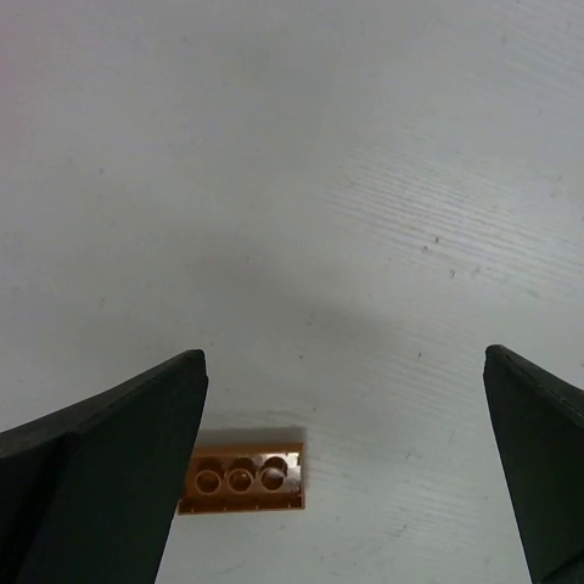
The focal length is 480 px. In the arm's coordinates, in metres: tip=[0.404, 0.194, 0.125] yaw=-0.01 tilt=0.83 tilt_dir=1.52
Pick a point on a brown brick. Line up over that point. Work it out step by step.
Brown brick: at (240, 478)
Where the gripper would land: (343, 324)
Error right in the picture ≈ -0.054 m
Error up in the picture ≈ -0.079 m
Picture right, in the arm's axes = (cos(yaw), sin(yaw)) = (cos(-0.01), sin(-0.01)) = (1.000, -0.010)
Picture up, in the arm's axes = (-sin(yaw), cos(yaw)) = (0.010, 1.000)
Move = error right × picture right + error up × picture up = -0.054 × (1.000, -0.010) + (-0.079) × (0.010, 1.000) = (-0.055, -0.078) m
Target = tip + move = (0.404, 0.194) + (-0.055, -0.078) = (0.349, 0.116) m
Length of the move = √((-0.055)² + (-0.078)²) = 0.095 m
Lined up already (within 0.02 m)? 0.095 ≥ 0.02, so no
